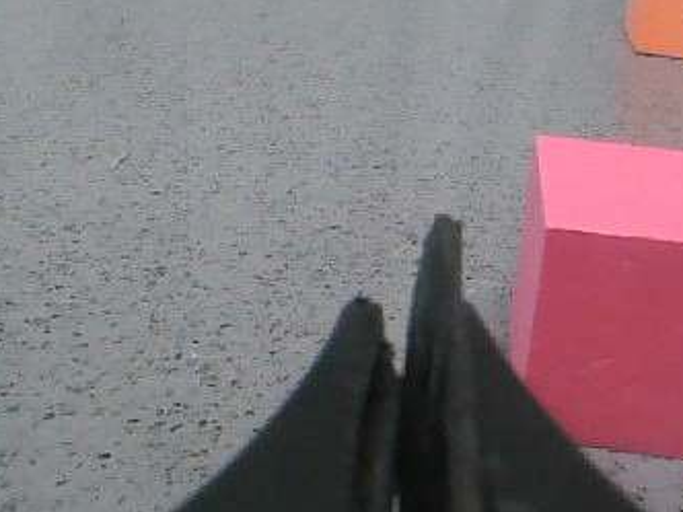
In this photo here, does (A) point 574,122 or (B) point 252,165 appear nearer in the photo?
(B) point 252,165

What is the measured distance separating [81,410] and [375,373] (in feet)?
0.580

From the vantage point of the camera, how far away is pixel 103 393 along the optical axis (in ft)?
0.885

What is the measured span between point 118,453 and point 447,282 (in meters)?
0.154

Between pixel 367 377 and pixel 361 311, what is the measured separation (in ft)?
0.063

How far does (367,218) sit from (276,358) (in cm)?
9.4

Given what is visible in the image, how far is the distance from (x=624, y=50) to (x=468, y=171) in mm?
234

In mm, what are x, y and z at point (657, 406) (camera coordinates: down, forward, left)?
(37, 251, -78)

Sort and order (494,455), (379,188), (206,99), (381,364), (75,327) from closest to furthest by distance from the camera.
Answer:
(494,455) < (381,364) < (75,327) < (379,188) < (206,99)

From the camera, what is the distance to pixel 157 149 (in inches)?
16.21

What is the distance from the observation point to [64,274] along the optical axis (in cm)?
32.1

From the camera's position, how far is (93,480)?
9.49 inches

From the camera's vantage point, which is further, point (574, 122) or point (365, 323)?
point (574, 122)

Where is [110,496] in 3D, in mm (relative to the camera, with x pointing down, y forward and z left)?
(52, 237, 51)

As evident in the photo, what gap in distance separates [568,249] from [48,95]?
0.976ft

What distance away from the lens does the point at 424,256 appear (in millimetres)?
133

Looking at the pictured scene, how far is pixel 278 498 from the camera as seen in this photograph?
0.073 metres

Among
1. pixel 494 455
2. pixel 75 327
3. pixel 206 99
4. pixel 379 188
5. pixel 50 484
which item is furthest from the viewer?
pixel 206 99

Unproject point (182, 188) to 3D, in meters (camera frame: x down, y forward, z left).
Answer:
(-0.025, 0.380, 0.059)

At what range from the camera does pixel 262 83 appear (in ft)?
1.616

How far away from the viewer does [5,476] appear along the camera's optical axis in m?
0.241

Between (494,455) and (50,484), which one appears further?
(50,484)

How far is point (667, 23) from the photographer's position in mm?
573
